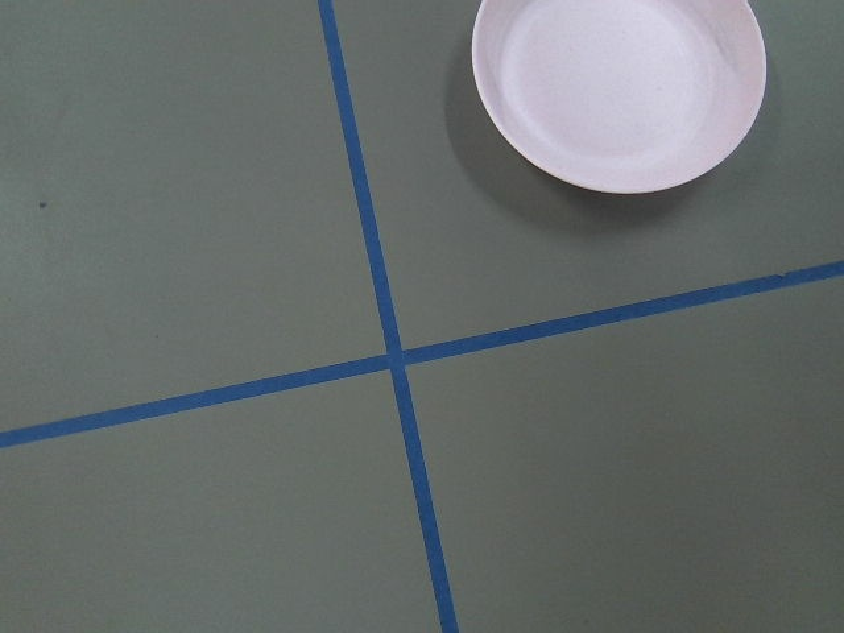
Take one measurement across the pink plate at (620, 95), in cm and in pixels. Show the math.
True size ≈ 19.0 cm
Opposite edges: (480, 96), (762, 96)
Size in pixels = 762 − 480 = 282 px
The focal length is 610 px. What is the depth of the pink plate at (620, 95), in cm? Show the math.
Depth = focal length × true size / size in pixels = 610 × 19.0 / 282 = 41.1 cm
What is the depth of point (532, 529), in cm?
39.4
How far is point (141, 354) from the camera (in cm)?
40.8
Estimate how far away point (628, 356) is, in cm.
41.1
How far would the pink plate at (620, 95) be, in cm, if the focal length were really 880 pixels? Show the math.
Depth = focal length × true size / size in pixels = 880 × 19.0 / 282 = 59.3 cm
